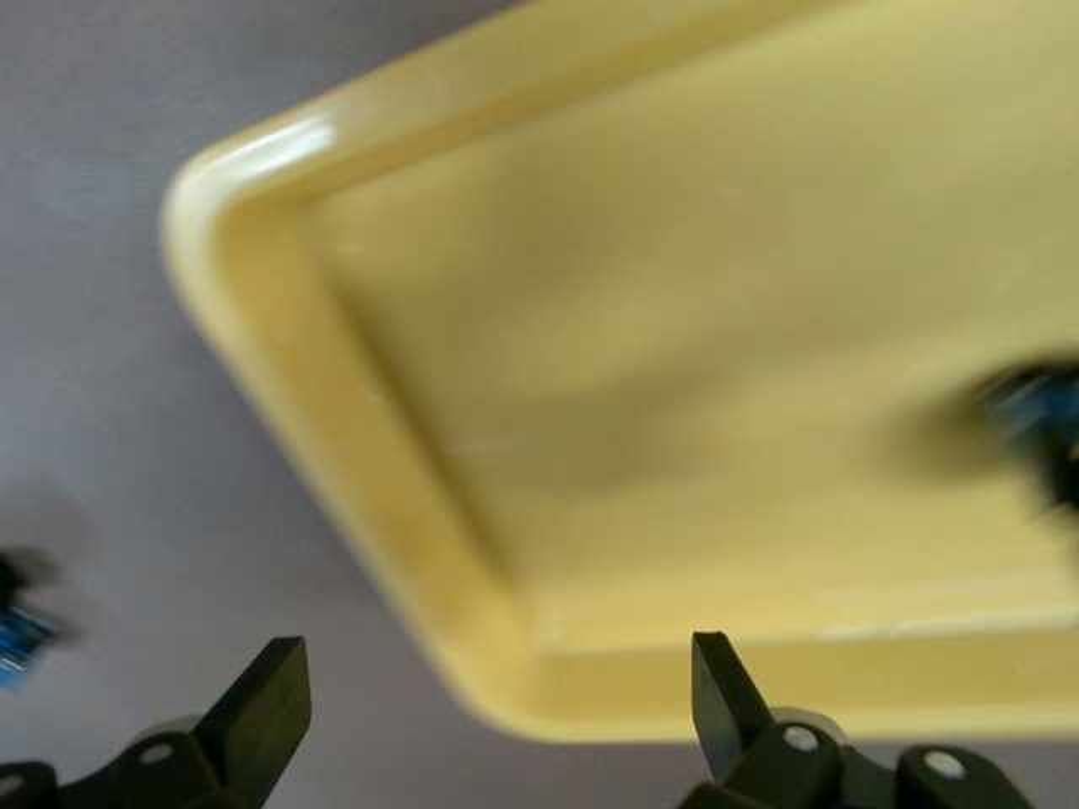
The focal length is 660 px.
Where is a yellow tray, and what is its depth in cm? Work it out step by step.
Position in the image: (616, 304)
Opposite edges: (231, 369), (995, 369)
Span in the image = 995 - 231 = 764 px
Physical span: about 22.0 cm
Depth = focal length * physical span / span in the image = 660 * 22.0 / 764 = 19.0 cm
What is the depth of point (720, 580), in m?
0.251
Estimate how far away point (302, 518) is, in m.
0.275
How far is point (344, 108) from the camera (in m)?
0.146
